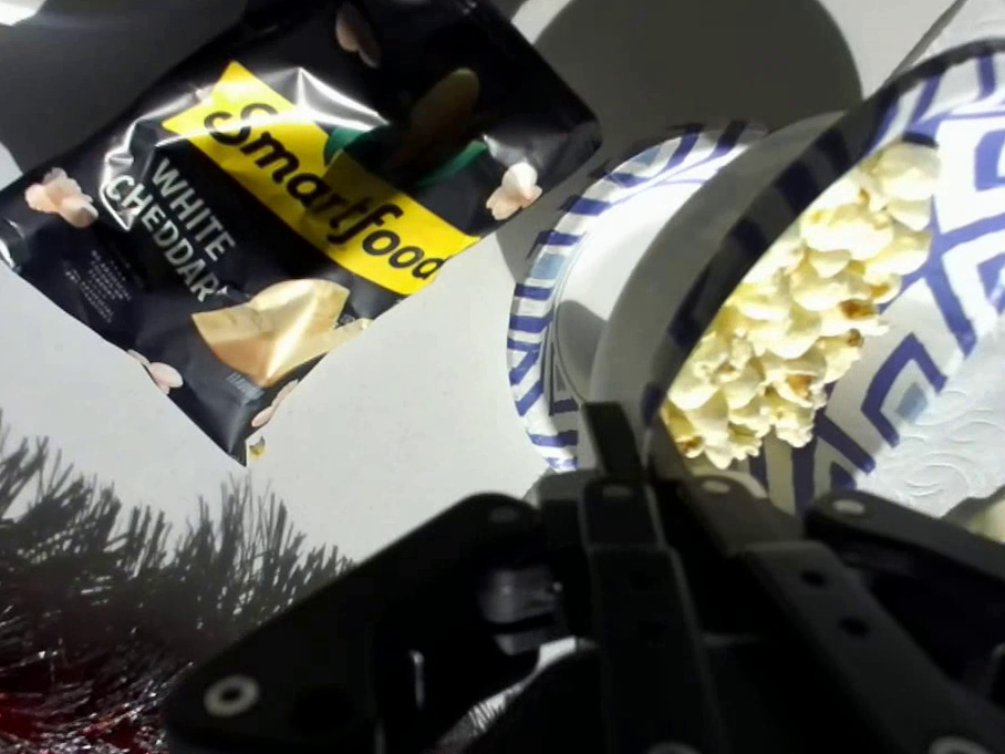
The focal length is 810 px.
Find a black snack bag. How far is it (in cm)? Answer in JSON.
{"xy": [294, 200], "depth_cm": 23.7}
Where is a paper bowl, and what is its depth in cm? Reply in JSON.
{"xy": [970, 224], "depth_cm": 20.1}
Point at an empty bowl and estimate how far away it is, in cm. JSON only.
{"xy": [549, 288], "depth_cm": 27.8}
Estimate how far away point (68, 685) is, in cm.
32.4
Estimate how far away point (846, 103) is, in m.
0.312
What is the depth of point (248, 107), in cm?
23.0
